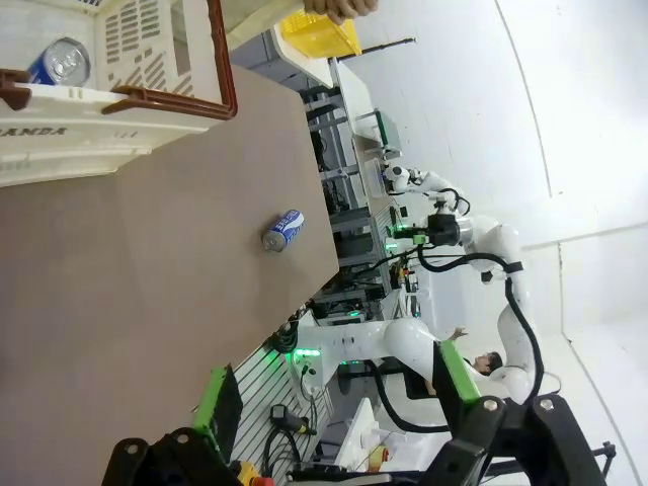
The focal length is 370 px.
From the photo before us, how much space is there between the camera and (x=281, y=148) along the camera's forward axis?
93.1 centimetres

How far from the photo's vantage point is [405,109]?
13.996 ft

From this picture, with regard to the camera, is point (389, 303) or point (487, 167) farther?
point (487, 167)

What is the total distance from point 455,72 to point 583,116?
1.767 m

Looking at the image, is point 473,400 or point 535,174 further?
point 535,174

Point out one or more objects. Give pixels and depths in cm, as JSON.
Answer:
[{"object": "stowed can", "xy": [59, 62], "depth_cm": 21.2}]

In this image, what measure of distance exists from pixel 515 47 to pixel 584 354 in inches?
155.42

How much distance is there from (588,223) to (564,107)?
59.07 inches

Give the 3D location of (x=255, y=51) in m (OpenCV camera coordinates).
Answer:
(-0.246, -0.696, 1.149)

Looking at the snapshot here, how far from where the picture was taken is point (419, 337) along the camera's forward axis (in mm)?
924

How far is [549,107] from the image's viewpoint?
3727 mm

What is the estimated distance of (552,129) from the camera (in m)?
3.780

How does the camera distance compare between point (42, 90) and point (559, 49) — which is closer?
point (42, 90)

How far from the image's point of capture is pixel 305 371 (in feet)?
3.430

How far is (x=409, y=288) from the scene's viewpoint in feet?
9.856

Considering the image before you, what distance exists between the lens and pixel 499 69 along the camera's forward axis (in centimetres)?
380.5

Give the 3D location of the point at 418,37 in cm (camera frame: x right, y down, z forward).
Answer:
(116.8, -265.3, 399.9)

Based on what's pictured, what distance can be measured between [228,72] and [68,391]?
1.243ft
